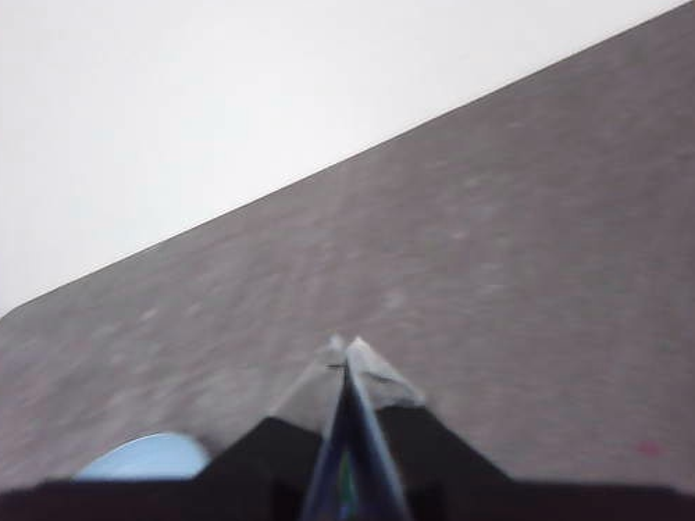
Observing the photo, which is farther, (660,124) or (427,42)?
(427,42)

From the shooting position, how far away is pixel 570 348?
396 millimetres

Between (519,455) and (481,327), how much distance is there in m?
0.111

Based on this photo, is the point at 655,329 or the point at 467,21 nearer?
the point at 655,329

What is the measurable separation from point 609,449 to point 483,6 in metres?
0.521

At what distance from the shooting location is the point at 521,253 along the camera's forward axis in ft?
1.607

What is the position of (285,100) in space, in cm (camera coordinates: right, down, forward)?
(-7.8, -20.2, 78.2)

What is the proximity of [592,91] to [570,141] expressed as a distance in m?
0.087

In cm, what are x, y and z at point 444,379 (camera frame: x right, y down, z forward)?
(6.6, 8.2, 43.2)

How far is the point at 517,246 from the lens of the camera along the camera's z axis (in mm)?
499

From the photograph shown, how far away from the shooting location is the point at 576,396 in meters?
0.368

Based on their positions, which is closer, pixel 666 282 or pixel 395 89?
pixel 666 282

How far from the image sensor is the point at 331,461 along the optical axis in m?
0.105

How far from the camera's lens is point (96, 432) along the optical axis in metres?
0.610

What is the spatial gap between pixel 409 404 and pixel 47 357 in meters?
0.821

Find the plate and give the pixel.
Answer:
[141,460]

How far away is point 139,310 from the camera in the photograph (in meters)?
0.783

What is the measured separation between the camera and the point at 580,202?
0.501m
